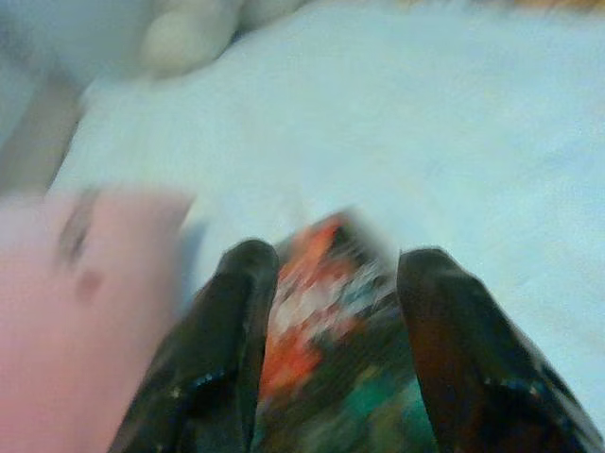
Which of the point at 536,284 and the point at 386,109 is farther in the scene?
the point at 386,109

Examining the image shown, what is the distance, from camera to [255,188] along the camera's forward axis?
1.357 ft

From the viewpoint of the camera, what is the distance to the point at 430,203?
0.32m

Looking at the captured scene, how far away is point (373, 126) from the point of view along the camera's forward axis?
0.44 metres

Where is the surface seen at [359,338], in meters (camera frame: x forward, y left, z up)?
(0.228, -0.031, -0.064)

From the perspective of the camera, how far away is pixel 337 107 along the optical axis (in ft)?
1.66

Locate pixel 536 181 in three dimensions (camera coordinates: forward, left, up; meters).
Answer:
(0.307, -0.182, 0.039)

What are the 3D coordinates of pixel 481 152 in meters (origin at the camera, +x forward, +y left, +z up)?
(0.353, -0.160, 0.071)

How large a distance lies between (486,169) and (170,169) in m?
0.38

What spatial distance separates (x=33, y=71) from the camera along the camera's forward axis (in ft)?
2.68

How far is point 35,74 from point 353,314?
924 millimetres

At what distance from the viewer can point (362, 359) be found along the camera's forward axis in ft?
0.71

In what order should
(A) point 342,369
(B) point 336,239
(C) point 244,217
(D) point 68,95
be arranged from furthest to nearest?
(D) point 68,95 → (C) point 244,217 → (B) point 336,239 → (A) point 342,369

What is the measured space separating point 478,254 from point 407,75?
338 millimetres

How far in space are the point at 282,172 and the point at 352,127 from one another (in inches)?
4.03

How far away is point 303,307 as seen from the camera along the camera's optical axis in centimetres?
25.6

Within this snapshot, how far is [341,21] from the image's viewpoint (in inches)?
31.69

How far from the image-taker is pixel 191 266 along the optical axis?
0.34 m

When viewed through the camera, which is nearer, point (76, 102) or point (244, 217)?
point (244, 217)

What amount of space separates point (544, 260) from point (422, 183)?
123 millimetres

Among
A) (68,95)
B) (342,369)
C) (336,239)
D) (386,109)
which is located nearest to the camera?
(342,369)

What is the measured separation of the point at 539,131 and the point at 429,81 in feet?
0.57

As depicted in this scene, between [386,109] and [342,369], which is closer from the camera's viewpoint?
[342,369]
